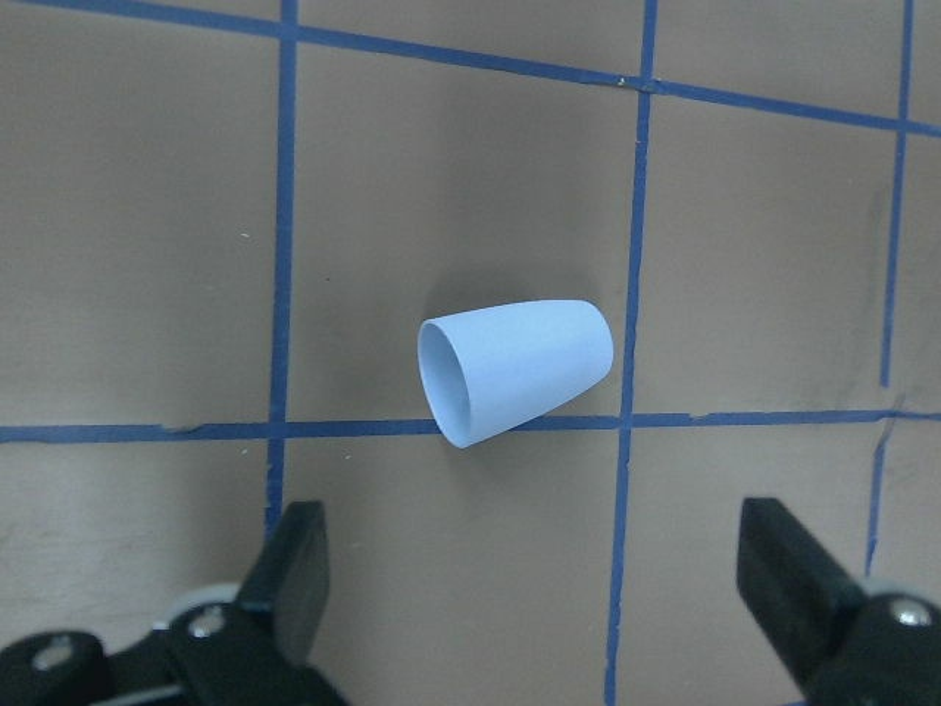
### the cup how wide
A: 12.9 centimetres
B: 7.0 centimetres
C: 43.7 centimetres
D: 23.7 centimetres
B

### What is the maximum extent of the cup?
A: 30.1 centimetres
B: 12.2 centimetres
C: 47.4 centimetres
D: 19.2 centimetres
B

